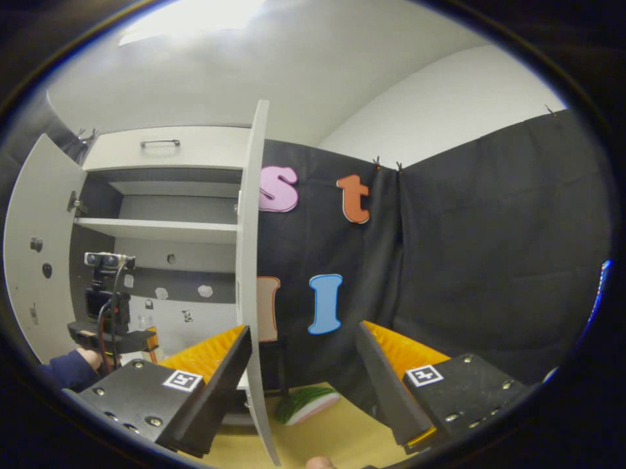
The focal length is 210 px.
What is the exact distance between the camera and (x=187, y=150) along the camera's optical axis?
44.0 cm

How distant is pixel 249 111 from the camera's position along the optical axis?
5.531 ft

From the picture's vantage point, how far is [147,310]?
1.763ft

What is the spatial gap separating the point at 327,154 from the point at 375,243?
617 mm

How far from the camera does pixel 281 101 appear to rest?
159.7 cm

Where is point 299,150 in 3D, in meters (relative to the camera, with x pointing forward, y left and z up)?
(1.033, 0.066, 0.506)

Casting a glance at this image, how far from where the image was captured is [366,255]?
1.02m

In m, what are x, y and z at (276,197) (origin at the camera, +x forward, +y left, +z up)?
(0.906, 0.159, 0.186)

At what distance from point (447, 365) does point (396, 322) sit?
3.533 ft

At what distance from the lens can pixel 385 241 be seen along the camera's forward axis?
1.05 meters

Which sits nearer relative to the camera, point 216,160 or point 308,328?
point 216,160

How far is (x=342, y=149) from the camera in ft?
6.21

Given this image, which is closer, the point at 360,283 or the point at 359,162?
the point at 360,283

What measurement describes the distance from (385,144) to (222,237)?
1415mm

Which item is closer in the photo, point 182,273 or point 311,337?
point 182,273

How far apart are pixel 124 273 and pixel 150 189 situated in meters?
0.37

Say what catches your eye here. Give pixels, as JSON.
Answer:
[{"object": "light wooden tabletop", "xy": [332, 437]}]

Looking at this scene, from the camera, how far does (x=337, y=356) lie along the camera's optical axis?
34.86 inches
